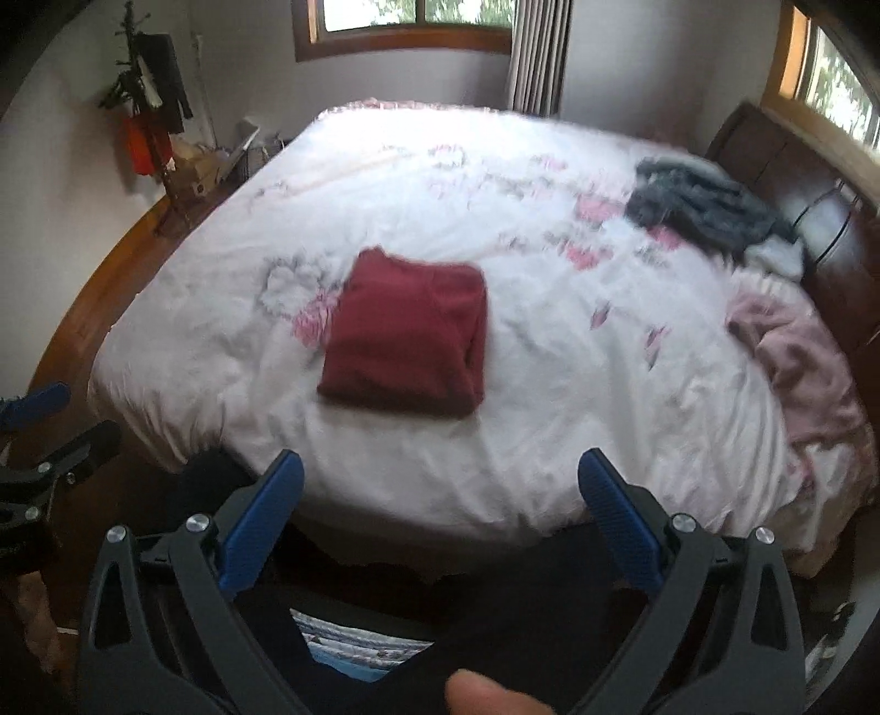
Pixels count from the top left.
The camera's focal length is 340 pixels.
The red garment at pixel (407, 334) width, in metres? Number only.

0.236

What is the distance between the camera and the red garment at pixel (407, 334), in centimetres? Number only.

48.7

